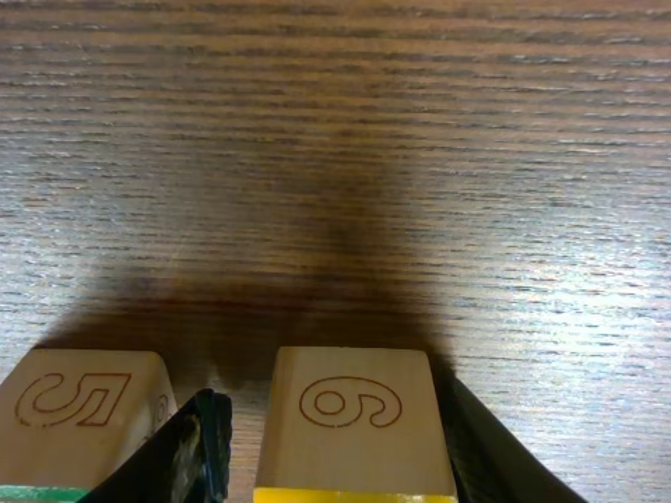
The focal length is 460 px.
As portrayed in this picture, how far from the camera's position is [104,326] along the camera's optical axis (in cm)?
9.2

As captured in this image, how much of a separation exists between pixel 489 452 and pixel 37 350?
3.59 inches

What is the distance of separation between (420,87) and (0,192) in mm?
74

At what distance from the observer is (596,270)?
82 mm

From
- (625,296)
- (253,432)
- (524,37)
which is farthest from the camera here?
(253,432)

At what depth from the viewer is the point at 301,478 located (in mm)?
69

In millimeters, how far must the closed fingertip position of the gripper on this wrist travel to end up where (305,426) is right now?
19

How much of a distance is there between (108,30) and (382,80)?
0.041 meters

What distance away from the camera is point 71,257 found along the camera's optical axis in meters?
0.084

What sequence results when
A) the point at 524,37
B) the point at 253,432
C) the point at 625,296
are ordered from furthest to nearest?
the point at 253,432 > the point at 625,296 > the point at 524,37

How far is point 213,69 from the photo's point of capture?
67 millimetres

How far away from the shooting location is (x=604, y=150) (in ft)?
0.235

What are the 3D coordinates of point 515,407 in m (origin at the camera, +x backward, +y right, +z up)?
(-0.100, 0.039, -0.034)

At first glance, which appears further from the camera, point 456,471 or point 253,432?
point 253,432

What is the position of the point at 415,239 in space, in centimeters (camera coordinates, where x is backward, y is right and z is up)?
(-8.0, 1.4, 0.2)

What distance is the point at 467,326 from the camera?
0.293 ft

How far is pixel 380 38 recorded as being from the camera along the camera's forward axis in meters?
0.064

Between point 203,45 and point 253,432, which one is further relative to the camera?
point 253,432

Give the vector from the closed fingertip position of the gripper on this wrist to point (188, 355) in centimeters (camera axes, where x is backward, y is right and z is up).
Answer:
(0.0, -2.6, 1.2)

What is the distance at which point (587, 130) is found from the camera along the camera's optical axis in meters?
0.071

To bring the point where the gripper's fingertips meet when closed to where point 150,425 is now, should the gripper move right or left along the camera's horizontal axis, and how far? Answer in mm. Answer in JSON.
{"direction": "left", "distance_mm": 32}

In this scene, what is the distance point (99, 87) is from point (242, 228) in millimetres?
31

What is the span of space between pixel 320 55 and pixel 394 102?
0.51 inches

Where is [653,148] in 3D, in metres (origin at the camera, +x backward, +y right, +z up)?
(-0.072, 0.049, 0.016)

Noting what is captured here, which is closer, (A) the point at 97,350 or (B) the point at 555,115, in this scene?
(B) the point at 555,115
